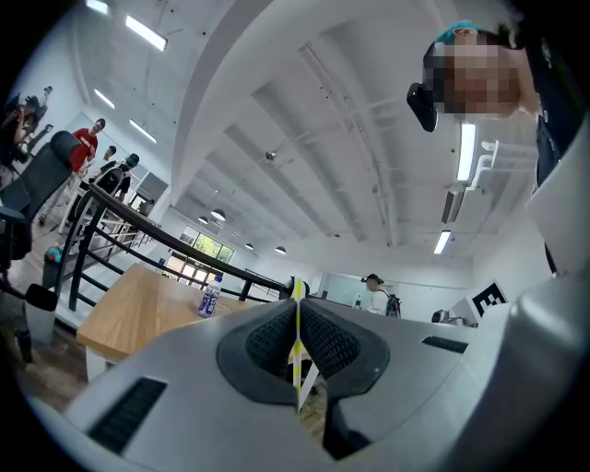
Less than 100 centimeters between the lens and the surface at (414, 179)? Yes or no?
No.
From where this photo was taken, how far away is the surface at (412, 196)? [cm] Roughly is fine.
275 centimeters.
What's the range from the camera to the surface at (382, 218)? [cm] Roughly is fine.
370 centimeters.
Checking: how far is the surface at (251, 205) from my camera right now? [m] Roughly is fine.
5.96 meters.
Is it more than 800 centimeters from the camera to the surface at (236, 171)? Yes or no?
No.
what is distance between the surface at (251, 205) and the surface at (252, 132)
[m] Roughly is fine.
3.36 meters.
